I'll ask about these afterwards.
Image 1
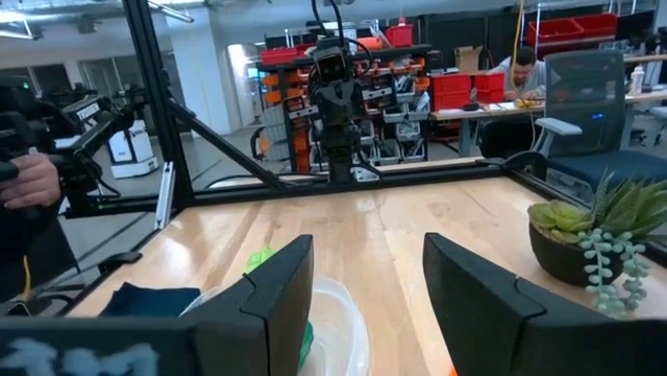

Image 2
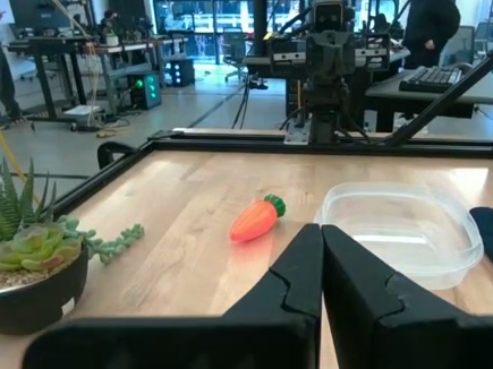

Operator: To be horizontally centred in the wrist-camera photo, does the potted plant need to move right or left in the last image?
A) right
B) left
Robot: A)
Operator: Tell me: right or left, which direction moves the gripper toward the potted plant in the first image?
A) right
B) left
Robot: A)
